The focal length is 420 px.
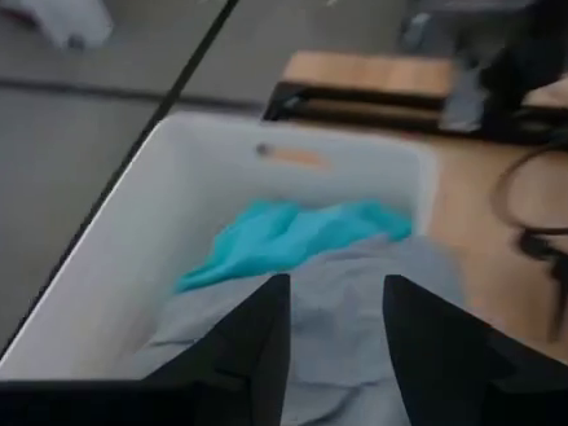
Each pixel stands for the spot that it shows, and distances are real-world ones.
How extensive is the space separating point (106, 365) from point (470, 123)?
598mm

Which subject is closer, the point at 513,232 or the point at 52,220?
the point at 513,232

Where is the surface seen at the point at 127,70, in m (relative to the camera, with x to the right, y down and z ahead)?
(-0.861, -0.784, 2.357)

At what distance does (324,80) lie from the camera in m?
0.785

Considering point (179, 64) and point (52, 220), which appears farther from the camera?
point (179, 64)

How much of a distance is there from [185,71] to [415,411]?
2381 millimetres

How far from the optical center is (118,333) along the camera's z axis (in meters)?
0.432

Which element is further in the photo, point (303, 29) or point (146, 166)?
point (303, 29)

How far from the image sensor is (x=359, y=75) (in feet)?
2.551

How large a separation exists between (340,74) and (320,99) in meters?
0.074

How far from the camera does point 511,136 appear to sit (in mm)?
626

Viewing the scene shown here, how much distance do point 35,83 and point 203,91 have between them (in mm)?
1069

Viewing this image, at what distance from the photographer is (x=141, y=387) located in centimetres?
3.6

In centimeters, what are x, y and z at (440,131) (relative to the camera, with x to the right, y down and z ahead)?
(25.0, -13.0, 66.1)

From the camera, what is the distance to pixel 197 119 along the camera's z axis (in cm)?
46.0

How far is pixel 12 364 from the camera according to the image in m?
0.326

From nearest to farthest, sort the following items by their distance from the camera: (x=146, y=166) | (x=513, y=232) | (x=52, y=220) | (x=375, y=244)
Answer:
(x=375, y=244), (x=146, y=166), (x=513, y=232), (x=52, y=220)

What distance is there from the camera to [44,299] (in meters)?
0.346

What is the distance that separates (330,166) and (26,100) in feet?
8.155

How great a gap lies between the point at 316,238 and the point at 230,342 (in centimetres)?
35.2

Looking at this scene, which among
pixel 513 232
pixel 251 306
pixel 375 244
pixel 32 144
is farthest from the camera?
pixel 32 144

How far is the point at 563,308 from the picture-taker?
42.3 centimetres

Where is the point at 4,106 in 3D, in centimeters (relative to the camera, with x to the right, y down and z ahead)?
(-153.8, -58.4, 236.8)
